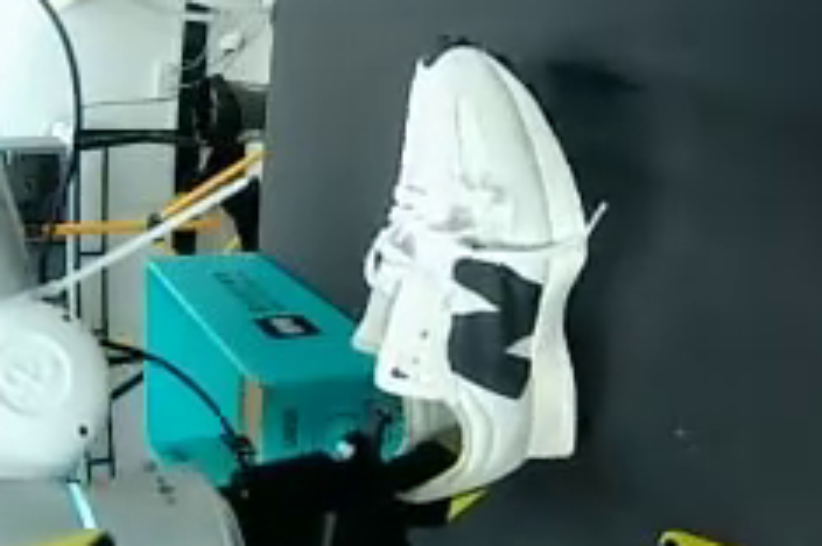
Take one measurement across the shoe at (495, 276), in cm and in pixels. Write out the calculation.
Physical size ~ 12.2 cm
Edge pixels: (370, 268), (575, 282)
Size in pixels = sqrt((575 - 370)**2 + (282 - 268)**2) = 205 px
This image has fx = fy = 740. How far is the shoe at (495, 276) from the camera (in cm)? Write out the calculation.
Distance from the camera = focal length * physical size / size in pixels = 740 * 12.2 / 205 = 44.0 cm
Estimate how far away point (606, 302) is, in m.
0.487
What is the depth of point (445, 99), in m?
0.395
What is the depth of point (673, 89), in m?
0.423
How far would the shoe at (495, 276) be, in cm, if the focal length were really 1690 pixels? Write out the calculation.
Distance from the camera = focal length * physical size / size in pixels = 1690 * 12.2 / 205 = 100.6 cm
